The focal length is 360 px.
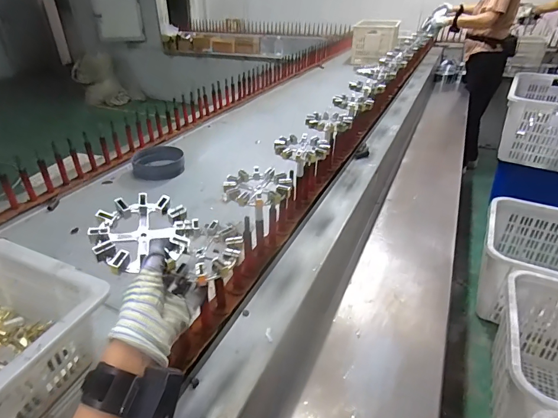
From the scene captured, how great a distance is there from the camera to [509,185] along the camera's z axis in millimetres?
2224

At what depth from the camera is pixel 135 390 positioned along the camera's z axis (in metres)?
0.32

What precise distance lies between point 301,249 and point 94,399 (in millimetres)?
536

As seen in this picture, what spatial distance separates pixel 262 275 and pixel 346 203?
0.36 metres

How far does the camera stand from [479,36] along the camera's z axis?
7.083 feet

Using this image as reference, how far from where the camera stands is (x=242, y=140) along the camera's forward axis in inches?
52.54

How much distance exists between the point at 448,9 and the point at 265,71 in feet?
4.43

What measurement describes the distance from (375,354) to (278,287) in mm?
280

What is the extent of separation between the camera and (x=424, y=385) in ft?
2.38

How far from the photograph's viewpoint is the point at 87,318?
501 mm

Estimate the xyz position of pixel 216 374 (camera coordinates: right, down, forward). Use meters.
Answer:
(-0.098, 0.256, 0.551)

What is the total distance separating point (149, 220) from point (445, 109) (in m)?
2.09

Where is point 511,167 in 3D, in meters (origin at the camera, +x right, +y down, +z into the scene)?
(1.365, -0.243, 2.175)

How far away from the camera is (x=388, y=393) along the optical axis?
0.72 metres

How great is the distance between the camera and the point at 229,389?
0.53 meters

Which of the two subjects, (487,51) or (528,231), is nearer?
(528,231)

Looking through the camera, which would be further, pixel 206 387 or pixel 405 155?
pixel 405 155

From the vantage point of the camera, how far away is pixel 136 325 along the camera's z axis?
35.4cm

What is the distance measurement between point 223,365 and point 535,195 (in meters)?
2.27

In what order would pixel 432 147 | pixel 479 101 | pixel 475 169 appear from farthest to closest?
pixel 475 169
pixel 479 101
pixel 432 147

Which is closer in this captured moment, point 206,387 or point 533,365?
point 206,387

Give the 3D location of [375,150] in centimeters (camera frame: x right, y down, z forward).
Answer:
(32.8, -20.0, 124.6)

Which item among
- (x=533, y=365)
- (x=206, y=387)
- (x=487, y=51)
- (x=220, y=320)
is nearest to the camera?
(x=206, y=387)
